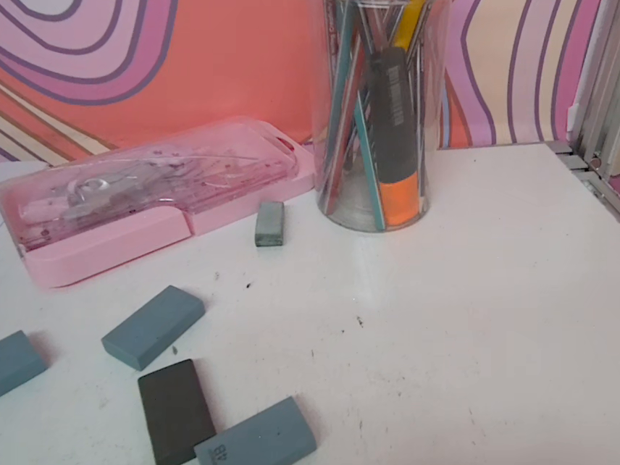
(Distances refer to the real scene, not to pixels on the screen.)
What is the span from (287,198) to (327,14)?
129 millimetres

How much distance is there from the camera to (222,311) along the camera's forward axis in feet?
0.943

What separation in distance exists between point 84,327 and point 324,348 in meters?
0.128

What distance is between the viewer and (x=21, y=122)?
1.457ft

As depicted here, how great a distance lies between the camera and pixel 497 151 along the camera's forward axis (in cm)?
42.1

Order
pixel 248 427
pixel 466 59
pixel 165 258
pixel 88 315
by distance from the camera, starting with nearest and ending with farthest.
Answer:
pixel 248 427, pixel 88 315, pixel 165 258, pixel 466 59

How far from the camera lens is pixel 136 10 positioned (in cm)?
40.3

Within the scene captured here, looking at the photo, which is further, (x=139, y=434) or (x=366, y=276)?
(x=366, y=276)

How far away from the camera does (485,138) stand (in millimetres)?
459

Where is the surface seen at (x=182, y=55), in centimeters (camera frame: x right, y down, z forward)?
(-9.6, -13.0, 41.9)

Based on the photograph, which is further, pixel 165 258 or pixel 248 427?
pixel 165 258

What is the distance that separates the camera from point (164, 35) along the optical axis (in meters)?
0.411

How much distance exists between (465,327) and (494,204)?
12.8 centimetres

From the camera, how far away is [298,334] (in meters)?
0.269

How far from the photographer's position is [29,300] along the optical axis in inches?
12.15

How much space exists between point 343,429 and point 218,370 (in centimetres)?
7.1

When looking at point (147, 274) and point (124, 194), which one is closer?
point (147, 274)

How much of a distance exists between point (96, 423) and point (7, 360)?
57mm

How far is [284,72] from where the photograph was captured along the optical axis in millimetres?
425

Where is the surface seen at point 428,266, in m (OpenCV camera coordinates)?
(0.078, 0.021, 0.306)

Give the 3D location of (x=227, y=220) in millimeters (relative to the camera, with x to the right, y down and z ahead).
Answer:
(-53, -7, 353)

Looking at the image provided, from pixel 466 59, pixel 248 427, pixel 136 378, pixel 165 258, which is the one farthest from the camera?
pixel 466 59

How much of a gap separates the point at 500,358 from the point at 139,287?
21.1cm
